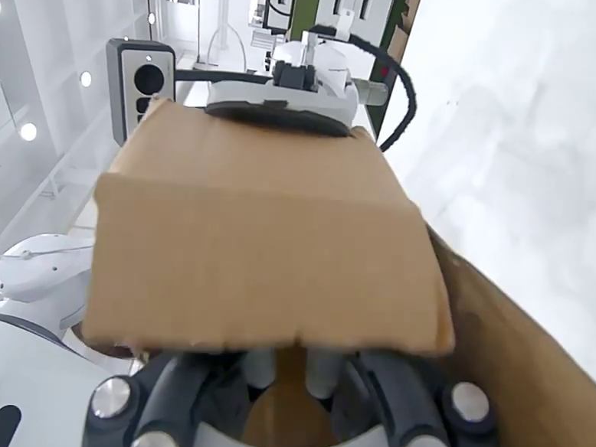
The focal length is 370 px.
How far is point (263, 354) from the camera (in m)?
0.08
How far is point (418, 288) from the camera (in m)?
0.08
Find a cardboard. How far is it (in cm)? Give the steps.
Location: (234, 233)
Edge pixels: (97, 223), (428, 231)
Apparent size = √((428 − 97)² + (231 − 223)²) = 331 px
Physical size ≈ 7.7 cm
Depth = focal length × physical size / apparent size = 370 × 7.7 / 331 = 8.6 cm
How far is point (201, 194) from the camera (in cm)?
8.8
